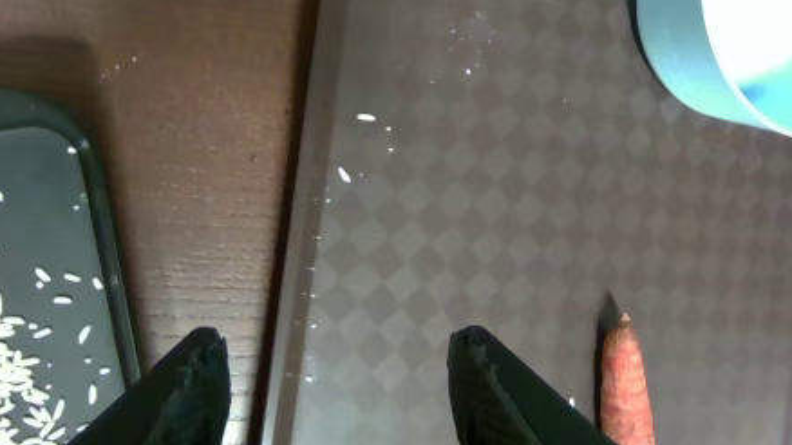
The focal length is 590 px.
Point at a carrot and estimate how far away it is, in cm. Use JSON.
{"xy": [628, 420], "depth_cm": 24.4}
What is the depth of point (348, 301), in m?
0.228
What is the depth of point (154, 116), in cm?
20.8
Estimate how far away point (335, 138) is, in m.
0.225
